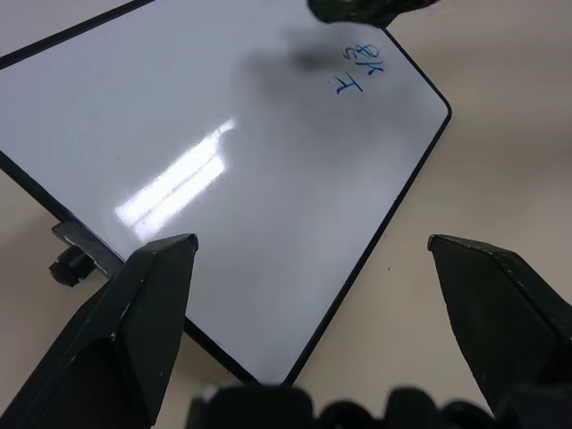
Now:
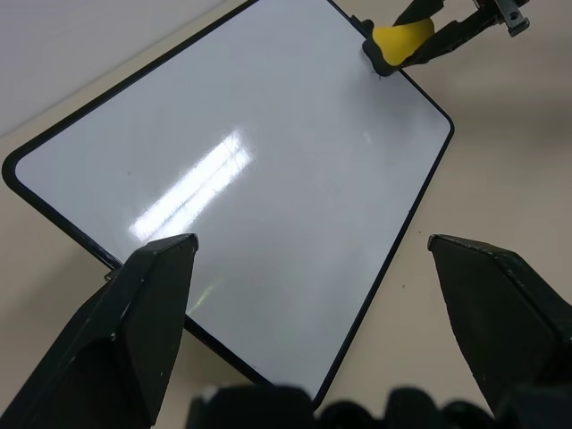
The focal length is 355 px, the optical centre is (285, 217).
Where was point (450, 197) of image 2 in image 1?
[444, 182]
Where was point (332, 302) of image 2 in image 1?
[314, 282]
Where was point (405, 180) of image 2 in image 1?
[399, 162]
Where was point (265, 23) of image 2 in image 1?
out of view
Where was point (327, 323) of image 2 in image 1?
[307, 304]
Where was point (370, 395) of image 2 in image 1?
[349, 385]
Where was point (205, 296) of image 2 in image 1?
hidden
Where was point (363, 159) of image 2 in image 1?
[356, 135]
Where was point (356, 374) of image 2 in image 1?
[335, 362]
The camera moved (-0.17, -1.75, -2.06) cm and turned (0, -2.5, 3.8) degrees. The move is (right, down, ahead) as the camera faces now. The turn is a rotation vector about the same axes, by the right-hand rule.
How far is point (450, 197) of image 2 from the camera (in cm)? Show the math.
Same point in image 1: (444, 182)
Lens distortion: small
Without the rotation = (444, 182) rotated by (0, 2.5, -3.8) degrees = (460, 170)
Parallax in y = 170 − 197 = -27 px
Pixels from centre = 170 − 217 = -47 px
Depth = (focal length × move down − pixels from centre × move ahead) / parallax = (355 × (-1.75) − (-47) × (-2.06)) / (-27) = (-621.25 − 96.82) / (-27) = -718.07 / (-27) = 26.6 cm
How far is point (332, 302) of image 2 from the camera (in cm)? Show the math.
Same point in image 1: (314, 282)
Lens distortion: small
Without the rotation = (314, 282) rotated by (0, 2.5, -3.8) degrees = (334, 280)
Parallax in y = 280 − 302 = -22 px
Pixels from centre = 280 − 217 = 63 px
Depth = (focal length × move down − pixels from centre × move ahead) / parallax = (355 × (-1.75) − 63 × (-2.06)) / (-22) = (-621.25 − (-129.78)) / (-22) = -491.47 / (-22) = 22.3 cm
